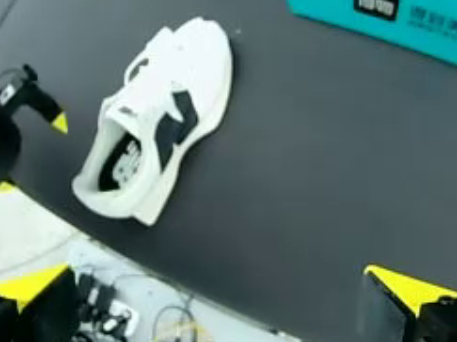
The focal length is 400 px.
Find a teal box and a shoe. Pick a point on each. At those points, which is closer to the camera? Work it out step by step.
Teal box: pixel (441, 17), depth ≈ 39.7 cm
Shoe: pixel (170, 104), depth ≈ 46.8 cm
Depths: 39.7 < 46.8
Closer to the camera: teal box
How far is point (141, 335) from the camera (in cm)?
109.3
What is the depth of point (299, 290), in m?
0.441
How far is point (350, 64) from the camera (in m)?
0.508
